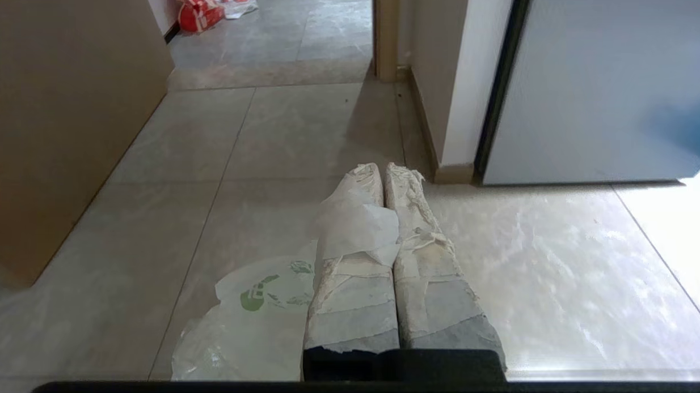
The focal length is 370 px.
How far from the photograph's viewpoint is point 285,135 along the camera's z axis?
1353 millimetres

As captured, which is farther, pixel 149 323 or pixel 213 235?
pixel 213 235

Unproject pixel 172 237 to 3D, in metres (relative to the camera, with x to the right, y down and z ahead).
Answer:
(-0.507, 0.117, 1.038)

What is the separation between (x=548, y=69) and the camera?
836 millimetres

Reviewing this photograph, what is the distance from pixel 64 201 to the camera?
104.4cm

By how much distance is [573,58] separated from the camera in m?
0.817

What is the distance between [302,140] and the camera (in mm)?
1325

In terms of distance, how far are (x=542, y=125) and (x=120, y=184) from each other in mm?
1291

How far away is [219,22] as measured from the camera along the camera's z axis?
7.148 feet

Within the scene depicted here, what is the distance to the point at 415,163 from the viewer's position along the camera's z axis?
3.966ft

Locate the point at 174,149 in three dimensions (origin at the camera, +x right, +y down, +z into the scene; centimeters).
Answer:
(-63.7, -16.9, 132.4)

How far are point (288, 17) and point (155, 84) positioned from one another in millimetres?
991

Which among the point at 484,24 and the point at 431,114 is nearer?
the point at 484,24

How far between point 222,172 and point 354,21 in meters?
1.345

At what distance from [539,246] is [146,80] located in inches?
60.41

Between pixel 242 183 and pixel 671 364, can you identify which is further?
pixel 242 183

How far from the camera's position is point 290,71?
170.6cm

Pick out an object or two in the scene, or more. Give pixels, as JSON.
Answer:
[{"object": "trash bag", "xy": [252, 321]}]
